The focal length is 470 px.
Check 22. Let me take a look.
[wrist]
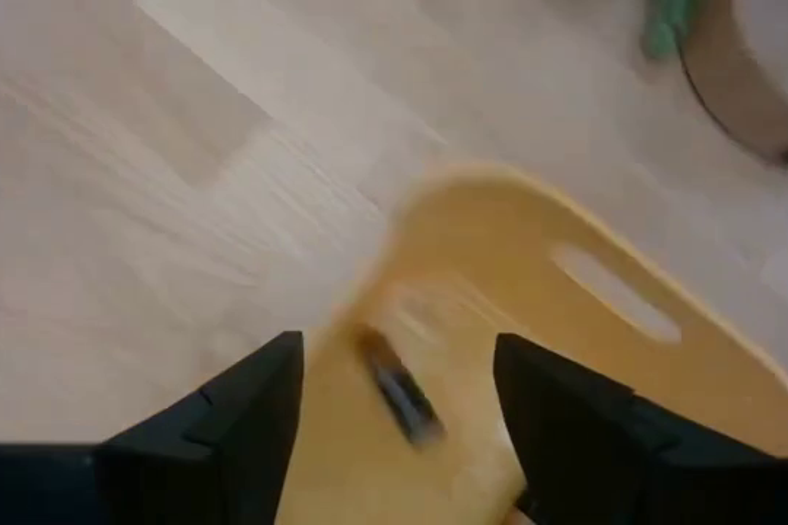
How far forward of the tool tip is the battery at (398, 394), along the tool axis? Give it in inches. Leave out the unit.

2.7

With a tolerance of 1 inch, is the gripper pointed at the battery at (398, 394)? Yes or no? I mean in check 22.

no

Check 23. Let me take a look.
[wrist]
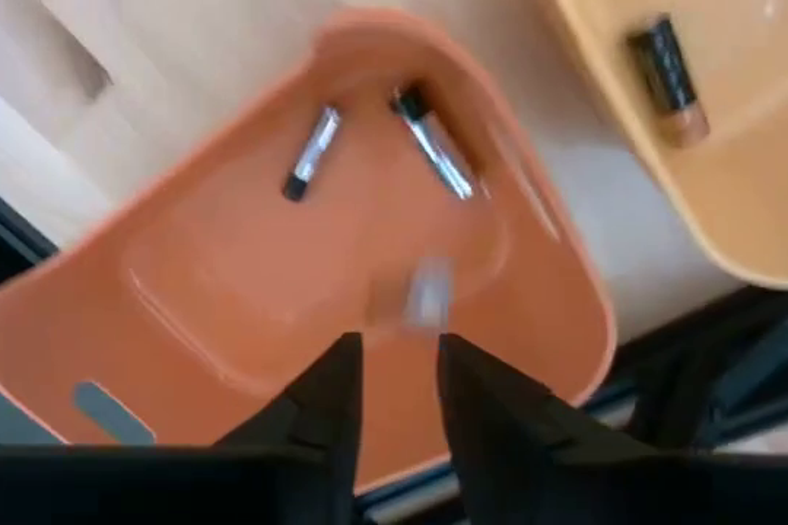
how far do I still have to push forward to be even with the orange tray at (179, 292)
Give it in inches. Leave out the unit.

5.0

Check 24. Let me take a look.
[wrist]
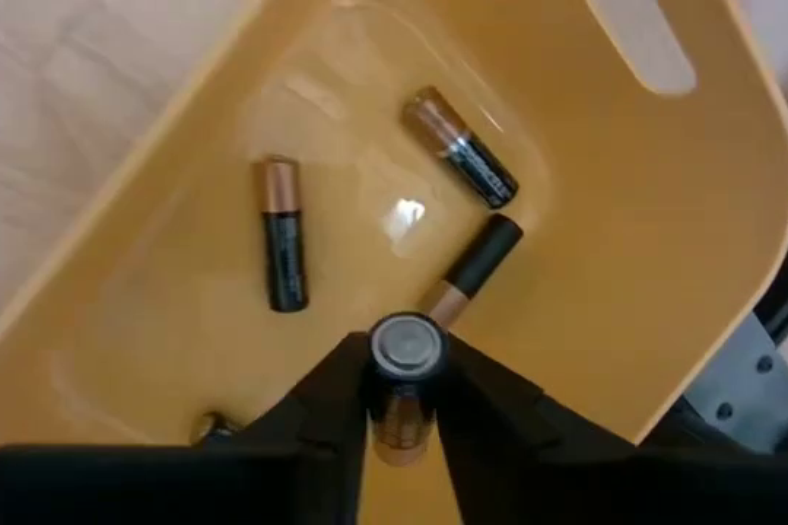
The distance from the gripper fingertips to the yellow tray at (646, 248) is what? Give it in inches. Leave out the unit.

3.3

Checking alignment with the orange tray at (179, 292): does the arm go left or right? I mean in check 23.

left

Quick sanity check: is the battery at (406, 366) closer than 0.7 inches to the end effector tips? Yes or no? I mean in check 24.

no

